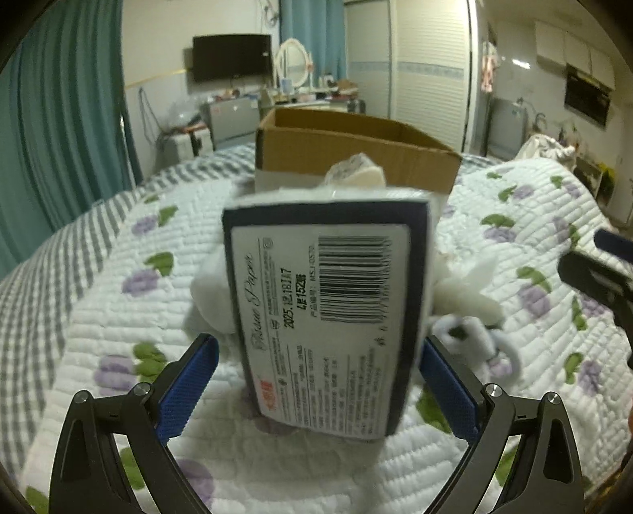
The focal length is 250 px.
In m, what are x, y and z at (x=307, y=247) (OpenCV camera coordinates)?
(-0.003, -0.003, 0.084)

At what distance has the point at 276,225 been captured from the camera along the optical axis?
0.284ft

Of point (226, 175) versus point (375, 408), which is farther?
point (226, 175)

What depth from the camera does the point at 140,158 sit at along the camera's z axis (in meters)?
1.458

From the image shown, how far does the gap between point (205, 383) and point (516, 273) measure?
10.62 inches

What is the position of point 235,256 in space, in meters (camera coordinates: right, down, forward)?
(-0.032, 0.000, 0.096)

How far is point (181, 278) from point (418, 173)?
25.4cm

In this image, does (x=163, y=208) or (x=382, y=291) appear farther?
(x=163, y=208)

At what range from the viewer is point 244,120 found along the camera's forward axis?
158.9 centimetres

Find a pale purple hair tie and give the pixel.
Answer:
(475,342)

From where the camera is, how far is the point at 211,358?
0.101 metres

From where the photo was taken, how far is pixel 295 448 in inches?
4.55

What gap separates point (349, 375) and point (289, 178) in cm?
18.3

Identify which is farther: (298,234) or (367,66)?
(367,66)

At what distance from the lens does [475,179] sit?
1.245ft

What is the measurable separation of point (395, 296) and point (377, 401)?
0.158 ft

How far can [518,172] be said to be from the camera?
0.313 meters

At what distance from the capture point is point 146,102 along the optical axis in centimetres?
126.6
